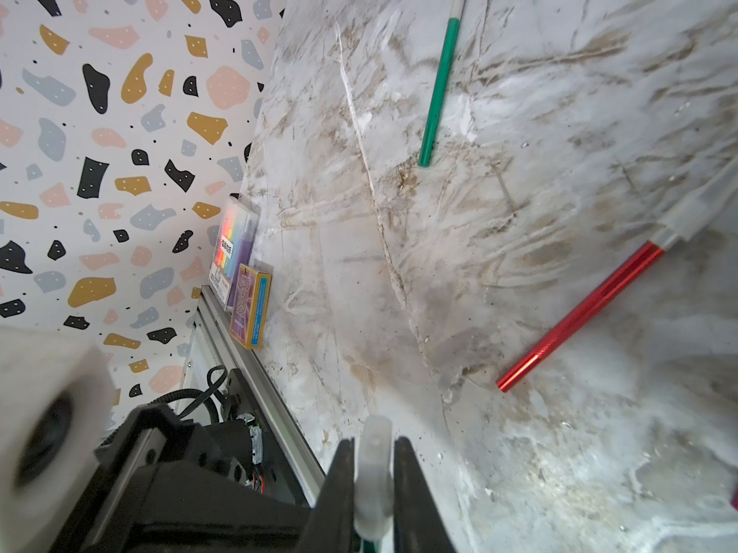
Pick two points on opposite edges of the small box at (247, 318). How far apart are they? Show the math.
Real span ≈ 8.8 cm
Opposite edges: (243, 346), (256, 270)
Span in pixels = √((256 - 243)² + (346 - 270)²) = 77 px
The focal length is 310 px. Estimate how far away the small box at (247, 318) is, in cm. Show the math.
Depth = focal length · real span / span in pixels = 310 · 8.8 / 77 = 35.4 cm
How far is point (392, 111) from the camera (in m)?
0.258
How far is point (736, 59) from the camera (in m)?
0.122
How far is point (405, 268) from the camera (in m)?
0.233
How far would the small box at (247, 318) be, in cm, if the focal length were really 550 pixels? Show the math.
Depth = focal length · real span / span in pixels = 550 · 8.8 / 77 = 62.9 cm
